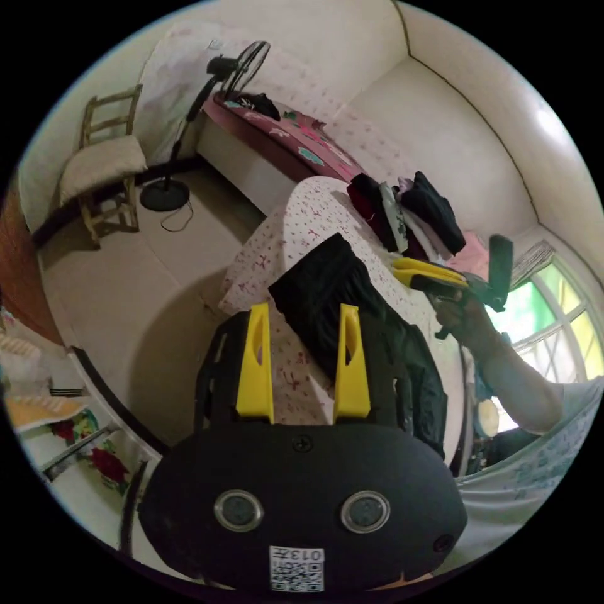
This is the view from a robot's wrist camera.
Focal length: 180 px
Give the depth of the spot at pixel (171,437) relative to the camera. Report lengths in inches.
Approximately 22.8 inches.
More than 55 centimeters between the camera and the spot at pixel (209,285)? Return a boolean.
True
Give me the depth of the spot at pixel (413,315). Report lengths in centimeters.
Approximately 58.3 centimeters.
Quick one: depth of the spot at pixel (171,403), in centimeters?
Approximately 66.0 centimeters.
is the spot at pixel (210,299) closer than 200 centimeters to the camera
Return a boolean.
True
